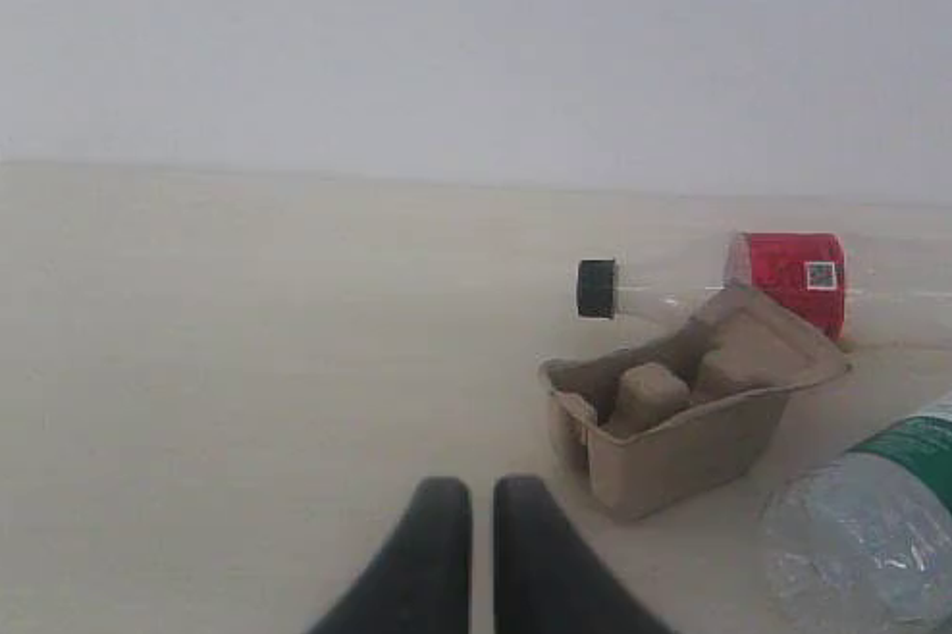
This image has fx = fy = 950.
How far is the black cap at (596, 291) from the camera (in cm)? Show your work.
Actual size ≈ 3.1 cm
Edge pixels: (596, 261), (596, 317)
Size in the image = 317 - 261 = 56 px
Depth = focal length · actual size / size in the image = 950 · 3.1 / 56 = 52.6 cm
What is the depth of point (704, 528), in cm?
39.6
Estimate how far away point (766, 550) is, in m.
0.373
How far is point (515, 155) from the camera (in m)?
0.684
